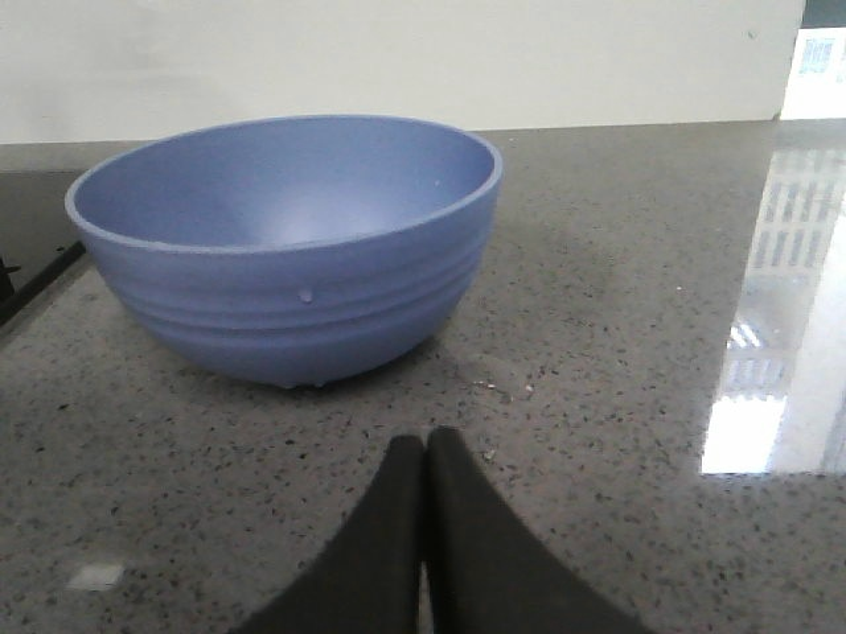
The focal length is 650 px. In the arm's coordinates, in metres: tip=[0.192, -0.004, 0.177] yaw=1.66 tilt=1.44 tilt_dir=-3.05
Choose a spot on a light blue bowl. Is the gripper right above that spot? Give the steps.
Light blue bowl: at (292, 251)
Spot straight below the gripper: below the image
Offset right in the image ~ -0.034 m
Offset up in the image ~ 0.068 m
Image right, in the arm's axes = (cos(yaw), sin(yaw)) = (cos(1.66), sin(1.66)) = (-0.089, 0.996)
Image up, in the arm's axes = (-sin(yaw), cos(yaw)) = (-0.996, -0.089)
Move = offset right * image right + offset up * image up = -0.034 * (-0.089, 0.996) + 0.068 * (-0.996, -0.089) = (-0.065, -0.040) m
Target = tip + move = (0.192, -0.004) + (-0.065, -0.040) = (0.127, -0.044) m
Distance to move = sqrt((-0.065)**2 + (-0.040)**2) = 0.076 m
Lined up (within 0.02 m)? 0.076 >= 0.02, so no
